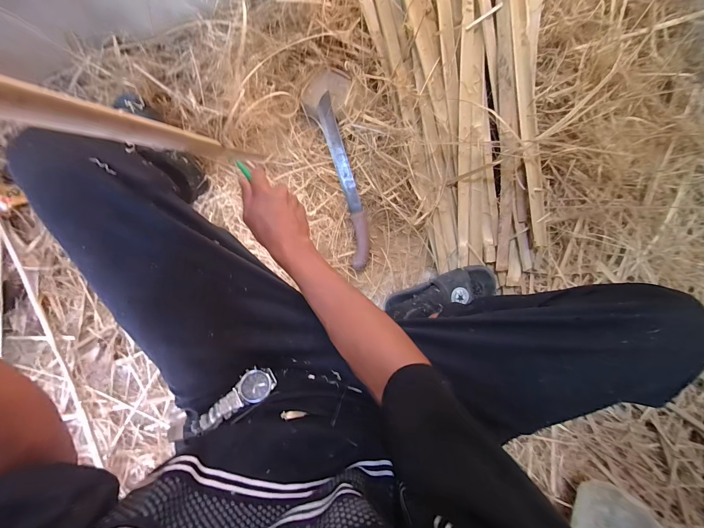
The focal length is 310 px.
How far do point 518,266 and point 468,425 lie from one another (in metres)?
0.557

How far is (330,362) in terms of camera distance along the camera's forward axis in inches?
15.55

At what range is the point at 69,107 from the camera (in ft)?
0.634

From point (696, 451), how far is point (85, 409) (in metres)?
1.386

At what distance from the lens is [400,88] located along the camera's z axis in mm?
703

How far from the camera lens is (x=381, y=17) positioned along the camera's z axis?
697 millimetres

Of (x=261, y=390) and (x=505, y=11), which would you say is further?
(x=505, y=11)

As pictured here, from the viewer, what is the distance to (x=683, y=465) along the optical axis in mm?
726

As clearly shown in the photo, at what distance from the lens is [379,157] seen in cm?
73.4

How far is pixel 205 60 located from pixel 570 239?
0.961 metres

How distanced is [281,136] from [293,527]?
2.465 feet

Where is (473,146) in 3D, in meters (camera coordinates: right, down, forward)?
(0.262, -0.253, 0.677)

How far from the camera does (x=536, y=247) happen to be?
2.386ft

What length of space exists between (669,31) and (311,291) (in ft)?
3.289

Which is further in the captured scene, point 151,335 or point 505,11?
point 505,11

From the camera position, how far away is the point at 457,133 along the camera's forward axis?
675mm

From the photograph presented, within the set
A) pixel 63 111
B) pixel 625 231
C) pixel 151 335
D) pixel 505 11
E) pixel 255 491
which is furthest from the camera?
pixel 625 231

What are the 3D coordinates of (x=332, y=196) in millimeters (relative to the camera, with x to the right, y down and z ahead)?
(-47, -160, 742)

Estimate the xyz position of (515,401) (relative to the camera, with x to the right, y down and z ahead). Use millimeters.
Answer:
(196, 165, 378)

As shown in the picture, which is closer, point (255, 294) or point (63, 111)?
point (63, 111)

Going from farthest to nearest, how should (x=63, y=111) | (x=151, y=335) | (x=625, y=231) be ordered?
1. (x=625, y=231)
2. (x=151, y=335)
3. (x=63, y=111)

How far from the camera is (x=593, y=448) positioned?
744 millimetres

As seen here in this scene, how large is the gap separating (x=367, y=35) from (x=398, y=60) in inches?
3.99
